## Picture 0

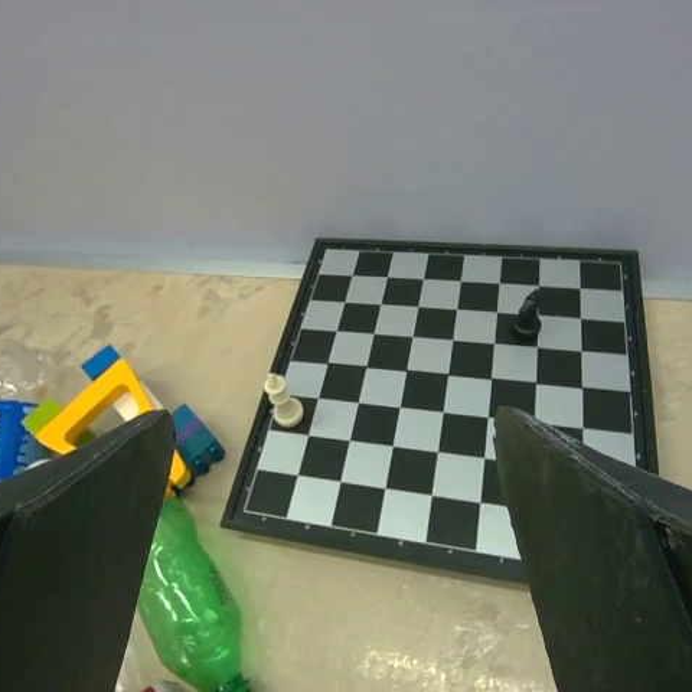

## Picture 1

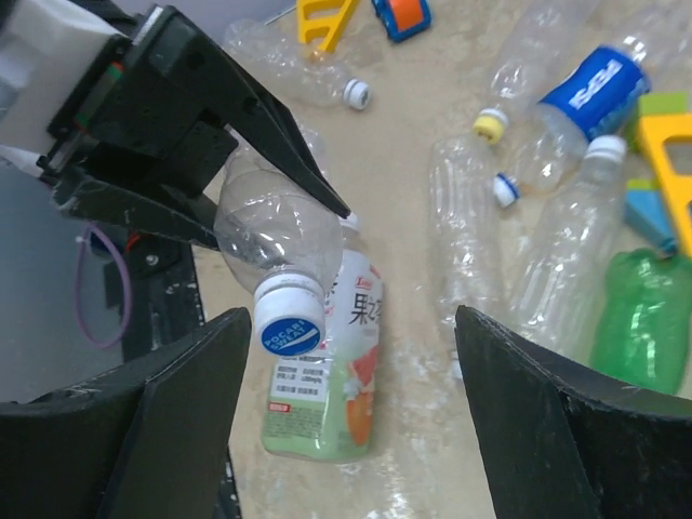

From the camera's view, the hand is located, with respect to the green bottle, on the left.
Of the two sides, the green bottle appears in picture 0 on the left.
